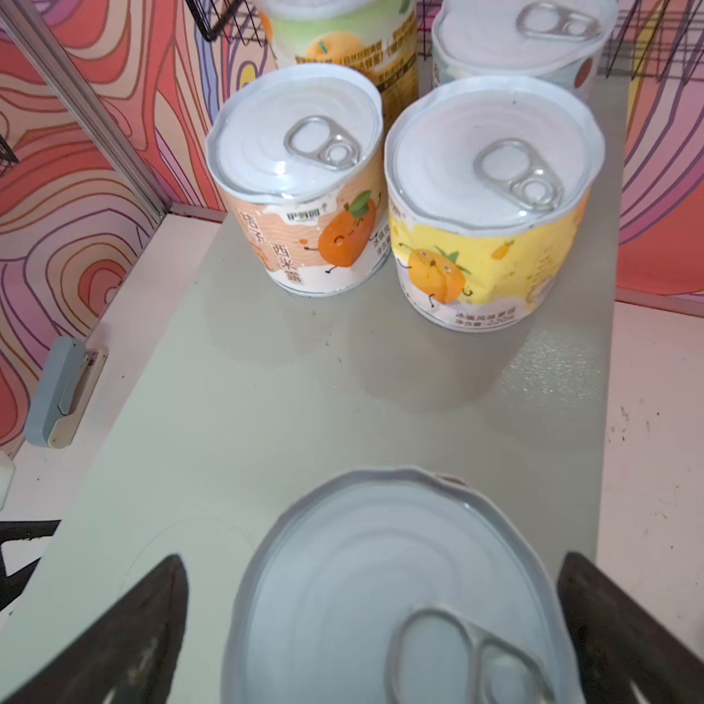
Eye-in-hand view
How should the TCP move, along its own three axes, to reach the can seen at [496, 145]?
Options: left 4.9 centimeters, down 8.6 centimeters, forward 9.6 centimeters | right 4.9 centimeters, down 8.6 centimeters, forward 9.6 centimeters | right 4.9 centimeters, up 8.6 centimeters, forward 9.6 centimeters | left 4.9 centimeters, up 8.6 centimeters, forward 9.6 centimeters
right 4.9 centimeters, up 8.6 centimeters, forward 9.6 centimeters
